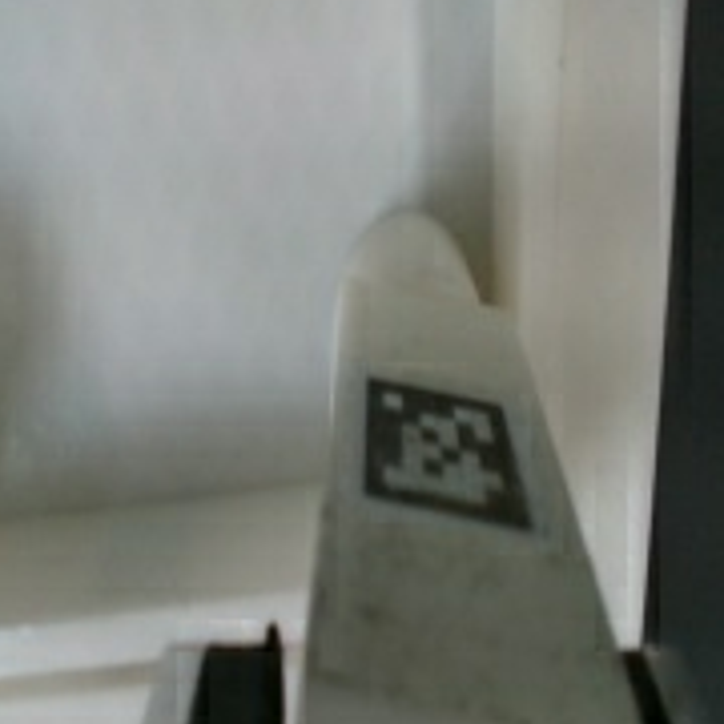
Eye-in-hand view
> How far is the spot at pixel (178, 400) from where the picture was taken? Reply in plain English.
In camera coordinates, the spot at pixel (178, 400) has a depth of 0.148 meters.
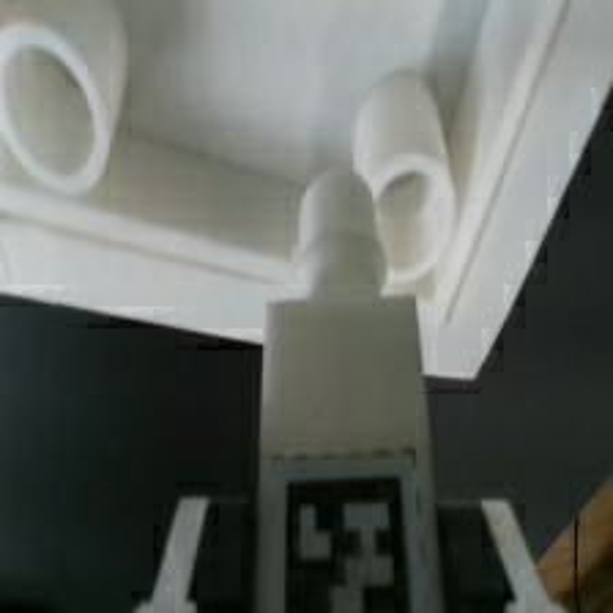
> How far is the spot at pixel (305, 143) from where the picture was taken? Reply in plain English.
In camera coordinates, the spot at pixel (305, 143) has a depth of 0.166 meters.
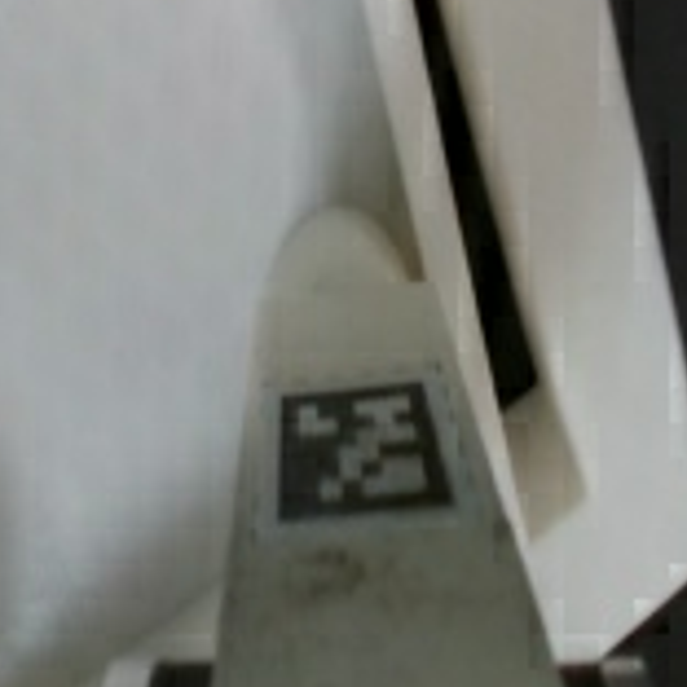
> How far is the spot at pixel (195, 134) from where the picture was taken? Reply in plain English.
In camera coordinates, the spot at pixel (195, 134) has a depth of 0.123 meters.
